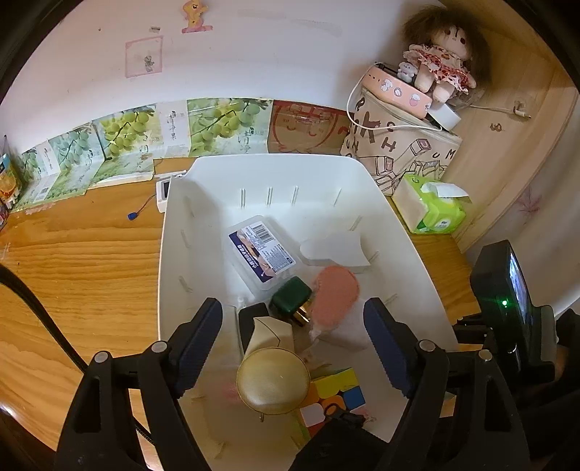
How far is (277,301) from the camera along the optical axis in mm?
207

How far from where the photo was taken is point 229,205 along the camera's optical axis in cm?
30.9

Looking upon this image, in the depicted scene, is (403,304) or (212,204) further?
(212,204)

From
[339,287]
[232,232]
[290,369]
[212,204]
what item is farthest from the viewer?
[212,204]

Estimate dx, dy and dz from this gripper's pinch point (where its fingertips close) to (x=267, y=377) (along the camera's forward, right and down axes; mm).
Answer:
(4, -16, 59)

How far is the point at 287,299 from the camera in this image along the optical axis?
8.27 inches

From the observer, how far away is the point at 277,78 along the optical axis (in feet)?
1.035

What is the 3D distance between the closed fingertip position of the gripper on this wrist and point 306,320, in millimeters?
90

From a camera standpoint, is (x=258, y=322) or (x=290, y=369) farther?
(x=258, y=322)

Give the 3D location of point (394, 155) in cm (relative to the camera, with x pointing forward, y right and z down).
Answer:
(32.7, 17.6, -14.6)

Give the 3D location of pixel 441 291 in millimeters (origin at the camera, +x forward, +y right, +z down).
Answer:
(301, 249, 80)

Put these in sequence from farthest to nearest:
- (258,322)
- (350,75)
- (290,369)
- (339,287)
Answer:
(350,75) → (339,287) → (258,322) → (290,369)

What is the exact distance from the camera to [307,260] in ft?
0.901

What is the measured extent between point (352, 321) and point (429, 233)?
27.2 centimetres

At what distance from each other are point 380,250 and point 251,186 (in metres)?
0.190

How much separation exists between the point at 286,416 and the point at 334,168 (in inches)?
12.22

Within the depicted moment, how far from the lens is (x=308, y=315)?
208mm

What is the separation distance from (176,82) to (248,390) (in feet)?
1.450

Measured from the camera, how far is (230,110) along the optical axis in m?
0.349

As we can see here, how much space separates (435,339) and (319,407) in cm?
13.5

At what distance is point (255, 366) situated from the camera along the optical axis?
0.140 m

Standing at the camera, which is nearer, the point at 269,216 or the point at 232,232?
the point at 232,232

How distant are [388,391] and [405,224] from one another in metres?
0.287

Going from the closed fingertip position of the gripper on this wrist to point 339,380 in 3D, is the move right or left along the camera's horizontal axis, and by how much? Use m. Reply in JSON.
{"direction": "right", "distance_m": 0.041}

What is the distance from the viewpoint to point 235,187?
0.289 meters

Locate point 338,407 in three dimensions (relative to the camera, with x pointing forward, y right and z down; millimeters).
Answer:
(141, 39, 133)

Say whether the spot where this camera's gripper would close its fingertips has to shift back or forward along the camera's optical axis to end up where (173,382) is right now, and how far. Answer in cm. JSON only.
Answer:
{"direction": "back", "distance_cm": 7.3}
